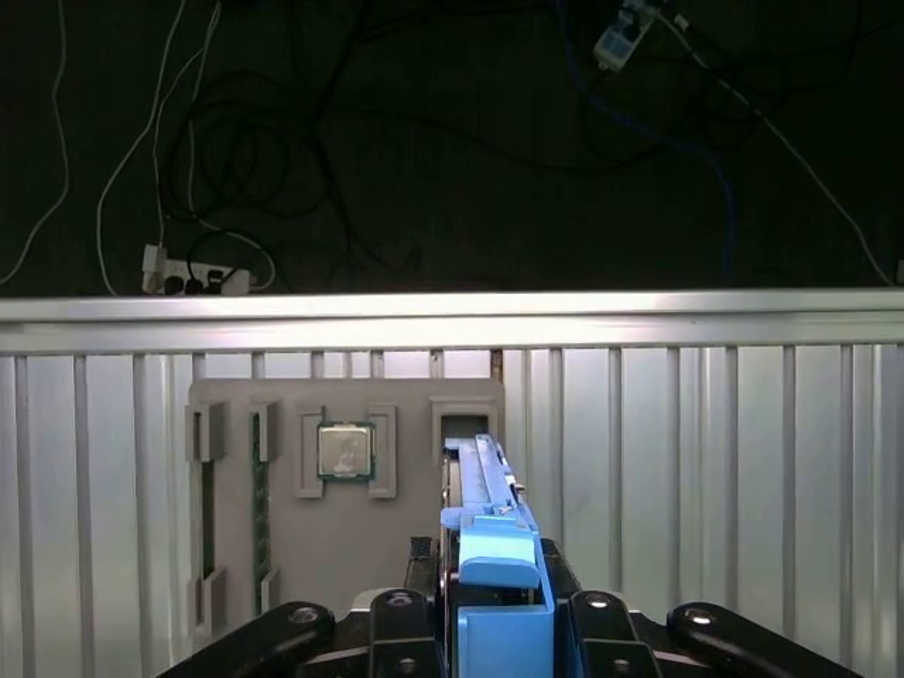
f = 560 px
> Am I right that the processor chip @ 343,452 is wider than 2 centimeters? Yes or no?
Yes
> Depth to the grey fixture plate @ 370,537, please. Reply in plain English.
It's roughly 36.6 centimeters from the lens.
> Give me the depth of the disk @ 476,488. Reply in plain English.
Close to 18.6 centimeters.
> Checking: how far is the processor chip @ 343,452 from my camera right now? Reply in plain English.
The processor chip @ 343,452 sits about 35.4 centimeters away.
